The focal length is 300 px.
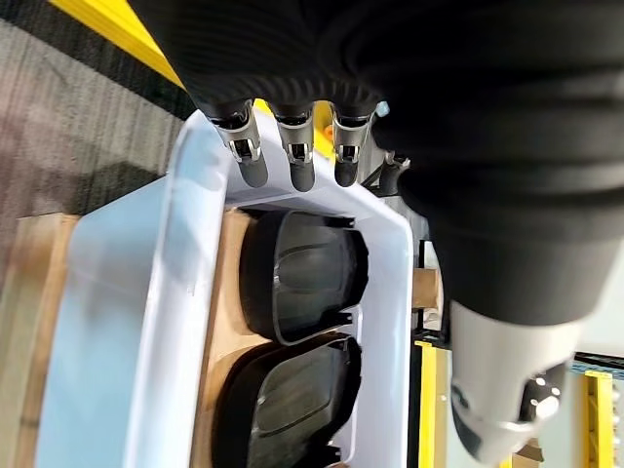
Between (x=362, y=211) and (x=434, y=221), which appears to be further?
(x=362, y=211)

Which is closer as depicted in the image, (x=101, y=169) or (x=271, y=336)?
(x=271, y=336)

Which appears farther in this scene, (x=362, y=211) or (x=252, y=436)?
(x=362, y=211)

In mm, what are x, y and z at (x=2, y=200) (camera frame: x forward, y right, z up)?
(416, -435, 71)

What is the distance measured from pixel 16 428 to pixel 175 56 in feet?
1.374

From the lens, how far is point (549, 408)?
0.219ft

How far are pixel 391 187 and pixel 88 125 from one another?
56.1 cm

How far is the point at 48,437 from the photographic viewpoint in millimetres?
284

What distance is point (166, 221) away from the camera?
16.2 cm

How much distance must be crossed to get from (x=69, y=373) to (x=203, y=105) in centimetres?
30.3

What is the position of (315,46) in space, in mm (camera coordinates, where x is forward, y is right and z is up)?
(62, -1, 41)

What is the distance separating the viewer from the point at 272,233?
0.841 ft

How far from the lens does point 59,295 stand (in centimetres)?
33.3

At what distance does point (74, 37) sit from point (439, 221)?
0.686 m

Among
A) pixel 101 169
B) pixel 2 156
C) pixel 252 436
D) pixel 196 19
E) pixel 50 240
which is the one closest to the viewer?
pixel 196 19

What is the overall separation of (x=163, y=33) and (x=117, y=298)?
229 mm

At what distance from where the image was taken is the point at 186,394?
15.1cm

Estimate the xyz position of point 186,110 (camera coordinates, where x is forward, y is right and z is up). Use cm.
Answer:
(64.1, -27.7, 29.6)

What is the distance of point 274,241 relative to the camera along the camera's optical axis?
0.825ft

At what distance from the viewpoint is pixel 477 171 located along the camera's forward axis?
0.052 metres

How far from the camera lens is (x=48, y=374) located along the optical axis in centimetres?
31.7

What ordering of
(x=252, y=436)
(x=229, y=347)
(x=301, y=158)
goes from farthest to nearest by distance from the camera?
(x=229, y=347)
(x=252, y=436)
(x=301, y=158)

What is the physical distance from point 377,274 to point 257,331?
0.261 meters
